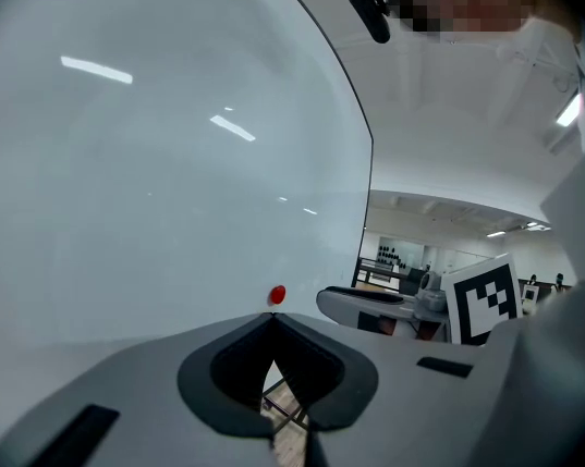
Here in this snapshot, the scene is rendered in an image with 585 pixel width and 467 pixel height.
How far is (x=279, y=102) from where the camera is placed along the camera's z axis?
18.0 cm

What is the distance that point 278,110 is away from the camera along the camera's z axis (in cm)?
18.1

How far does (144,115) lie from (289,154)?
171 mm

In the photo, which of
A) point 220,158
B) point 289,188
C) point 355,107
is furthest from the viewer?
point 355,107

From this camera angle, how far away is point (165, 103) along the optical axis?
83mm

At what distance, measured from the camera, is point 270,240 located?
0.206m

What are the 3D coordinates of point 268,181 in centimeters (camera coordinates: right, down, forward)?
(-2.8, -6.2, 18.8)

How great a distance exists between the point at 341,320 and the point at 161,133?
0.754 feet

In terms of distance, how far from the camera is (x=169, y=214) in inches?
4.14

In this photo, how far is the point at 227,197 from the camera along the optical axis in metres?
0.146

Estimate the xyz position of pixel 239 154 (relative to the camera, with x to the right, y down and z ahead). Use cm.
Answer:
(-5.2, -7.9, 14.8)

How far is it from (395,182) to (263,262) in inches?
103.25

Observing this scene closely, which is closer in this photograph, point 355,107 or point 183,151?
point 183,151

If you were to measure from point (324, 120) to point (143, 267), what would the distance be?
0.351 metres

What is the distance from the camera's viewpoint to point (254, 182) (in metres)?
0.170

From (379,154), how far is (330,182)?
107.36 inches

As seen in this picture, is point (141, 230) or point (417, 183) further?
point (417, 183)

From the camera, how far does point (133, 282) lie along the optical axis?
87 millimetres

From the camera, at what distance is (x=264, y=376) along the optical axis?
0.087 metres

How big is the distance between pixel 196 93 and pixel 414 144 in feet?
10.109

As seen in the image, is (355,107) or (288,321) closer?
(288,321)

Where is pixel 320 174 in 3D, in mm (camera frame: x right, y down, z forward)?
(53, -108, 292)

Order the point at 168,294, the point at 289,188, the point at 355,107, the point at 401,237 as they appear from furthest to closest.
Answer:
the point at 401,237 > the point at 355,107 > the point at 289,188 > the point at 168,294
